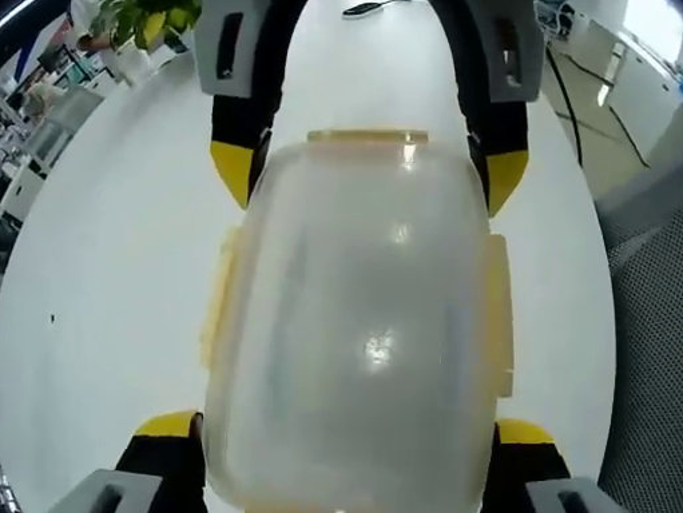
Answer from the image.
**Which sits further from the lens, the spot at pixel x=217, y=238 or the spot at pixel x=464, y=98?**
the spot at pixel x=217, y=238

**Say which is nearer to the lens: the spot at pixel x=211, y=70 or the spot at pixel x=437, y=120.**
the spot at pixel x=211, y=70

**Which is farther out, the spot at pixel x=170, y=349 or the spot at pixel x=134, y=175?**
the spot at pixel x=134, y=175

